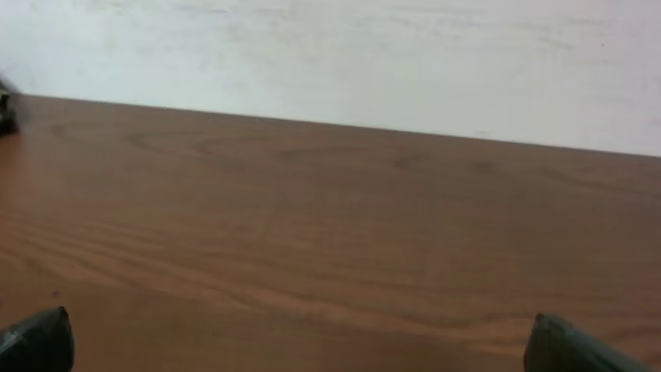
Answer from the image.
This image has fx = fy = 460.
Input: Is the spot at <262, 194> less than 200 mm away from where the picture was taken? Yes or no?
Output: No
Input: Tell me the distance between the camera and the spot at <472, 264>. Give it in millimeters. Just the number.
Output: 390
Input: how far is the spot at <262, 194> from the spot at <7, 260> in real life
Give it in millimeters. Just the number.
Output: 229
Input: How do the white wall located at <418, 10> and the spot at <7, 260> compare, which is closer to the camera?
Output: spot at <7, 260>
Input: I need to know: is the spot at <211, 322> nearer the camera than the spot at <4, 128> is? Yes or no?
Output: Yes
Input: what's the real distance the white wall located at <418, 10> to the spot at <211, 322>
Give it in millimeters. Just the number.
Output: 415
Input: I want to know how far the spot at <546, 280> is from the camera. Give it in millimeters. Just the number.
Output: 378
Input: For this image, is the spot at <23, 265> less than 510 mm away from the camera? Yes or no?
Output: Yes
